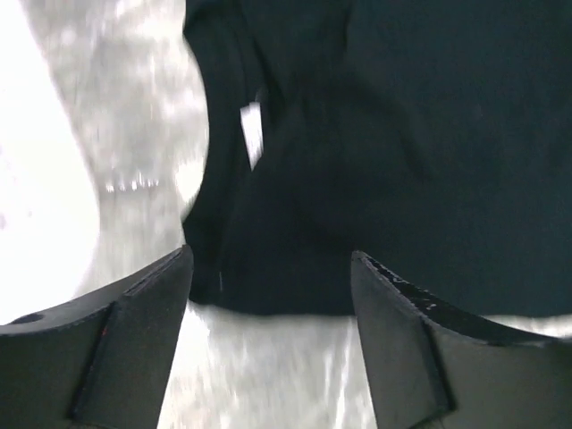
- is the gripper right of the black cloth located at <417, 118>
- nope
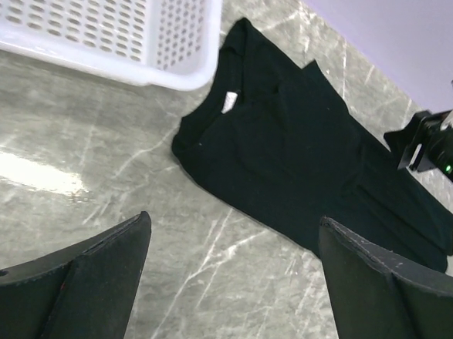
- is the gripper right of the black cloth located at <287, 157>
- nope
